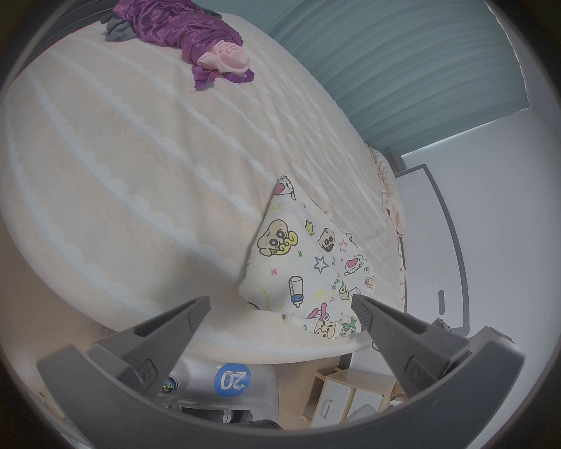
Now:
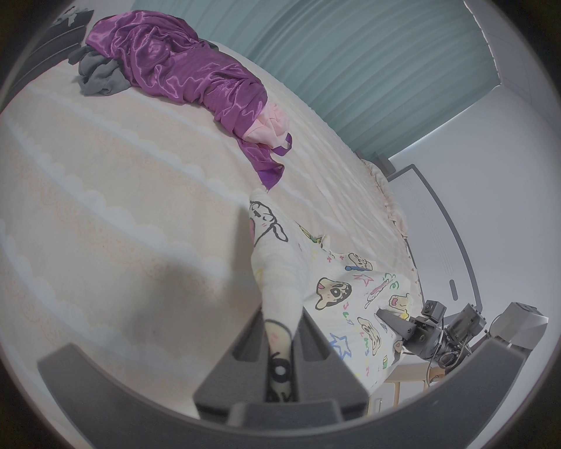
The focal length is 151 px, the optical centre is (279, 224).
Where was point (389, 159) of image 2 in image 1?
[402, 156]
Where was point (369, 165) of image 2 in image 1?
[376, 153]
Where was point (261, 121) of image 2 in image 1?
[212, 51]
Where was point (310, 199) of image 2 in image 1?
[243, 111]
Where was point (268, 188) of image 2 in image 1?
[197, 90]
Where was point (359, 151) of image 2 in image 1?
[371, 142]
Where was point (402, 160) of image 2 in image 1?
[414, 160]
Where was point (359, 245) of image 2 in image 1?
[301, 175]
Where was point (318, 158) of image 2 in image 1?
[287, 102]
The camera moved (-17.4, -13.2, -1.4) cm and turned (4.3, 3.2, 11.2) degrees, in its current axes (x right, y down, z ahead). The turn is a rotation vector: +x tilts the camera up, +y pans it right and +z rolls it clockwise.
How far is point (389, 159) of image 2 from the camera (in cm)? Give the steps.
Same point in image 1: (402, 156)
Lens distortion: too large to triangulate
Depth: about 150.1 cm
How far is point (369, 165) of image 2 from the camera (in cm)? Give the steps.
Same point in image 1: (376, 153)
Lens distortion: too large to triangulate
Depth: about 121.6 cm
